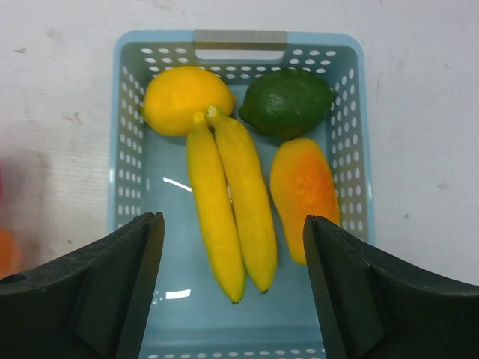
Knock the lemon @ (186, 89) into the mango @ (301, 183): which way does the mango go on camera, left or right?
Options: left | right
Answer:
right
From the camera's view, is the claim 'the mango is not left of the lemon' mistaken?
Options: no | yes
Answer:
no
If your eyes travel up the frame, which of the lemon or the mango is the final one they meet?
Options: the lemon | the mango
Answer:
the lemon
